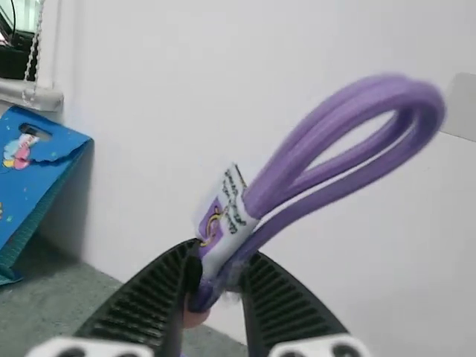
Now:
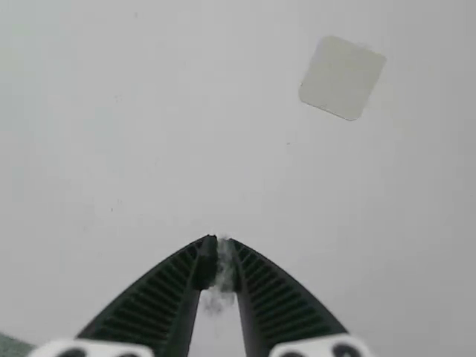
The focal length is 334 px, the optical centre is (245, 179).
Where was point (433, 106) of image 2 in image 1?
out of view
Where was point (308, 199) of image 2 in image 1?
[430, 208]
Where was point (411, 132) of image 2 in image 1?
out of view
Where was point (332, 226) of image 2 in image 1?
[456, 231]
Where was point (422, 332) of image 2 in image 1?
out of view
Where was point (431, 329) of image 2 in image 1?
out of view
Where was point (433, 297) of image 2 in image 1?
out of view
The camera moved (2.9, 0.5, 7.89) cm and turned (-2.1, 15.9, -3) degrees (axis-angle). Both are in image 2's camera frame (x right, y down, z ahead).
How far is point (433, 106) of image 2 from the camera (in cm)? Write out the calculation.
Same point in image 1: out of view, so can't triangulate
Depth by eye ≈ 29.8 cm
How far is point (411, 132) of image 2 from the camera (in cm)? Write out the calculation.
Same point in image 1: out of view, so can't triangulate
Depth by eye ≈ 30.4 cm
